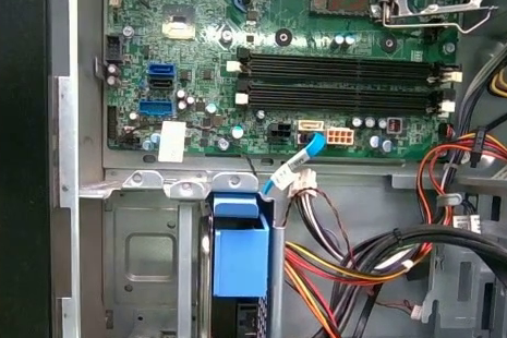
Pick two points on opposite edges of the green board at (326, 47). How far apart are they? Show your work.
True size ≈ 23.2 cm
Edge pixels: (121, 47), (454, 47)
Size in pixels = 454 − 121 = 333 px
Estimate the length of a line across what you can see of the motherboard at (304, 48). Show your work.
True size ≈ 24.2 cm
Edge pixels: (106, 44), (455, 52)
Size in pixels = √((455 − 106)² + (52 − 44)²) = 349 px
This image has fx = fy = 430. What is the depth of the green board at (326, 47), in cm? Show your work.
Depth = focal length × true size ÷ size in pixels = 430 × 23.2 ÷ 333 = 30.0 cm
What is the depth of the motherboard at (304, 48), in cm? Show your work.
Depth = focal length × true size ÷ size in pixels = 430 × 24.2 ÷ 349 = 29.8 cm
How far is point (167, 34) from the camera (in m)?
0.290
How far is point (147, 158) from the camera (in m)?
0.303
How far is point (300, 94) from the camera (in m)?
0.296
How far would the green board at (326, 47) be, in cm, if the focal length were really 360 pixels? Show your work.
Depth = focal length × true size ÷ size in pixels = 360 × 23.2 ÷ 333 = 25.1 cm
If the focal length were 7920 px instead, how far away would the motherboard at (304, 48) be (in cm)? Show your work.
Depth = focal length × true size ÷ size in pixels = 7920 × 24.2 ÷ 349 = 549.2 cm
